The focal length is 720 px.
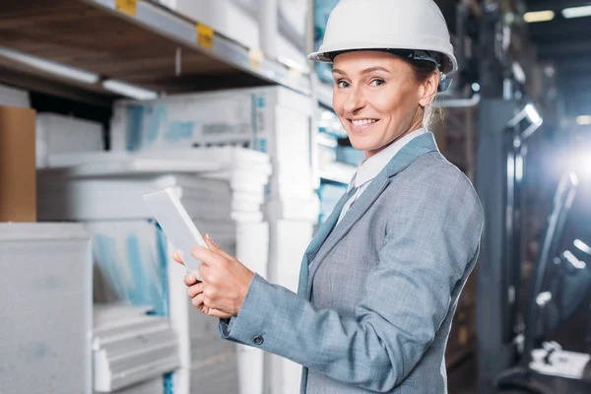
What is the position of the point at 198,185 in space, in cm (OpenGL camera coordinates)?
(-30, 3, -220)

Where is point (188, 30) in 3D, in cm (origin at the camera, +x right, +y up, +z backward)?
(-31, 49, -208)

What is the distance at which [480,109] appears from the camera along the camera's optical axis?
367 centimetres

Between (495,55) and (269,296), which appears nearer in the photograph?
(269,296)

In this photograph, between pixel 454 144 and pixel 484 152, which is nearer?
pixel 484 152

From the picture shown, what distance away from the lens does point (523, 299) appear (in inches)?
265

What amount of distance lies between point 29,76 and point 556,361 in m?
3.06

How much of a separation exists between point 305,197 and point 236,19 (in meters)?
0.83

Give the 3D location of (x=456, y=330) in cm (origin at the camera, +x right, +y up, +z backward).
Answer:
(125, -104, -556)

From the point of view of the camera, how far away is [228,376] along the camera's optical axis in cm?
236

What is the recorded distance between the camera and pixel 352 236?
1265 mm

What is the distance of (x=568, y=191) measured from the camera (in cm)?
413

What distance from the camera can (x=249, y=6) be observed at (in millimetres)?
2439

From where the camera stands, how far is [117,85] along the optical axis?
113 inches

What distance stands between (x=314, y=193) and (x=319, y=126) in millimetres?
499

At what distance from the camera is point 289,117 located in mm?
2729

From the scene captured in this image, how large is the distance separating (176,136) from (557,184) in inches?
108

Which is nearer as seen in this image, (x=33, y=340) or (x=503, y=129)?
(x=33, y=340)

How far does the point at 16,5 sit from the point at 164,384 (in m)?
1.13

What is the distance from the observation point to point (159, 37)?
2113 millimetres

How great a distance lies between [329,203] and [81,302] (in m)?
1.82

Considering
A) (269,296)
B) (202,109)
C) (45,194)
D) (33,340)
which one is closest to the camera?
(269,296)

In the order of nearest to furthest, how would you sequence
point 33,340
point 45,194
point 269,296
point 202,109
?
point 269,296 → point 33,340 → point 45,194 → point 202,109
